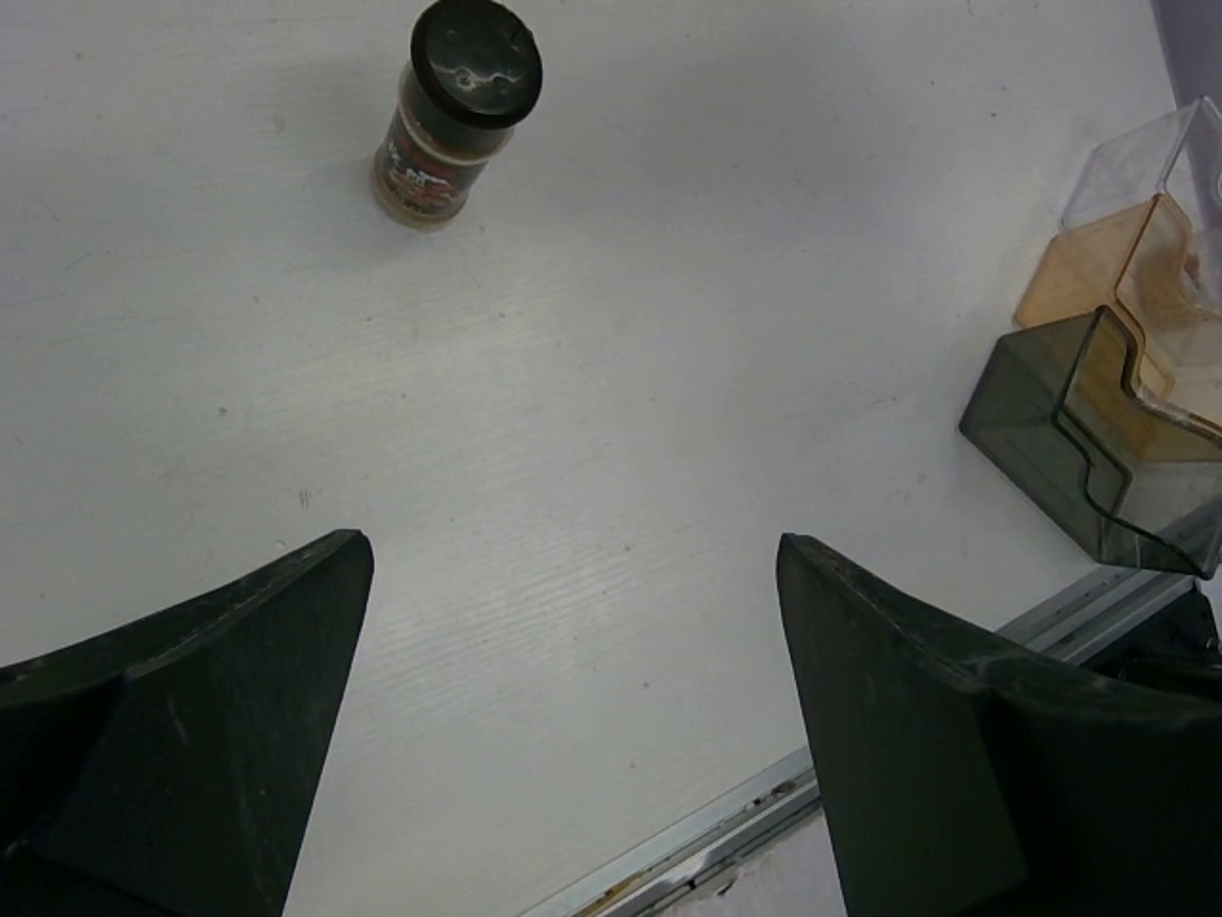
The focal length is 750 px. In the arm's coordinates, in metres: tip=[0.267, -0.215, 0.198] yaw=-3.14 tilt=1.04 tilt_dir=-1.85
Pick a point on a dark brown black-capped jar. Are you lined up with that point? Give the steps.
Dark brown black-capped jar: at (472, 75)
Going straight down, the gripper lands at: (401, 543)
Offset right in the image ~ -0.003 m
Offset up in the image ~ 0.141 m
Image right, in the arm's axes = (cos(yaw), sin(yaw)) = (cos(-3.14), sin(-3.14)) = (-1.000, -0.002)
Image up, in the arm's axes = (-sin(yaw), cos(yaw)) = (0.002, -1.000)
Move = offset right * image right + offset up * image up = -0.003 * (-1.000, -0.002) + 0.141 * (0.002, -1.000) = (0.003, -0.141) m
New position = tip + move = (0.267, -0.215) + (0.003, -0.141) = (0.270, -0.356) m
Length of the move = sqrt(0.003**2 + (-0.141)**2) = 0.141 m
Lined up (within 0.02 m)? 0.141 >= 0.02, so no
